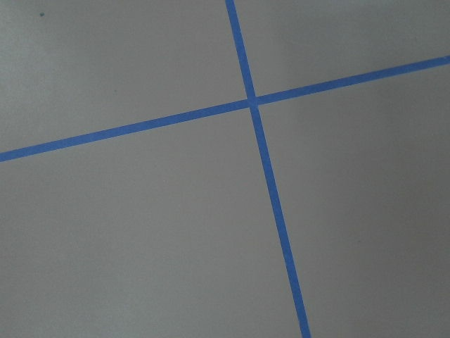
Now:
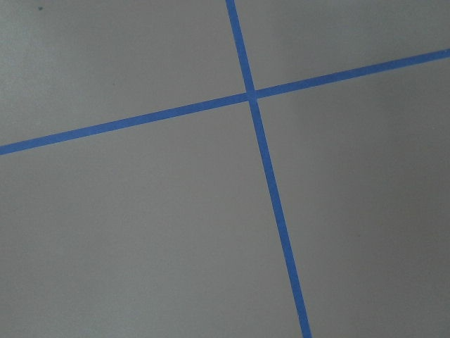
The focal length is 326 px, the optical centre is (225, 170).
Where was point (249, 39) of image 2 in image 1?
[250, 46]
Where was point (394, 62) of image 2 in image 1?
[395, 68]
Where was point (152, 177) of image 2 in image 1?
[154, 183]
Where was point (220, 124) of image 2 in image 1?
[221, 130]
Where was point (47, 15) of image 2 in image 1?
[48, 21]
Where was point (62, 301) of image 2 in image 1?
[64, 306]
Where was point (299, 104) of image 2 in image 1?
[300, 110]
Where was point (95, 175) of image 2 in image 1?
[96, 181]
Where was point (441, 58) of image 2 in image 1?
[442, 64]
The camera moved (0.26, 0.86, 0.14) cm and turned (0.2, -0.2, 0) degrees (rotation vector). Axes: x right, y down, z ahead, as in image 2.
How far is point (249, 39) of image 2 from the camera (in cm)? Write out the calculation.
In image 1: (250, 46)
Lens distortion: small
With the camera's turn undone = (250, 46) rotated by (-0.2, 0.2, 0) degrees = (251, 47)
Disparity in y = 47 - 39 = 8 px, too small to triangulate
Depth by eye ≈ 38.7 cm
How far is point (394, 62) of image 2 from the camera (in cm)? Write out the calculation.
In image 1: (395, 68)
Lens distortion: small
With the camera's turn undone = (395, 68) rotated by (-0.2, 0.2, 0) degrees = (396, 69)
Disparity in y = 69 - 62 = 7 px, too small to triangulate
Depth by eye ≈ 38.7 cm
